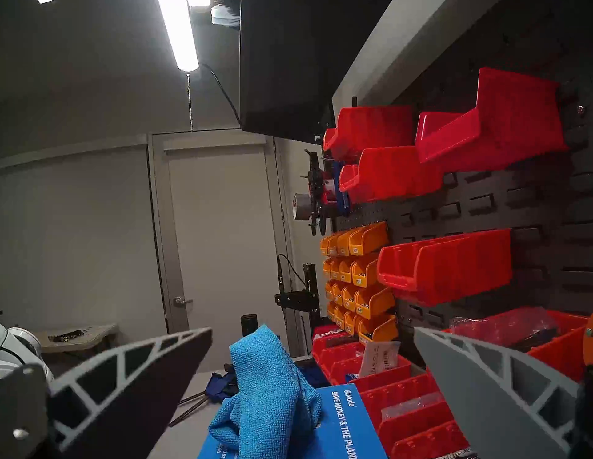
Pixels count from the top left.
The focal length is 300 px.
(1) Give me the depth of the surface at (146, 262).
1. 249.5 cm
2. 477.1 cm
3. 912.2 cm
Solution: 1. 249.5 cm
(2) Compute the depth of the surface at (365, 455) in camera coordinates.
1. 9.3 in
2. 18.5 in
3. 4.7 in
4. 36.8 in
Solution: 1. 9.3 in
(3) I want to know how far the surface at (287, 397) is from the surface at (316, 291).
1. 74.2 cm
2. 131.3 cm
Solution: 1. 74.2 cm
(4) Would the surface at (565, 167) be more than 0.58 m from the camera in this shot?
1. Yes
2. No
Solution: 2. No
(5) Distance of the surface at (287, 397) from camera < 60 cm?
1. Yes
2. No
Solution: 1. Yes
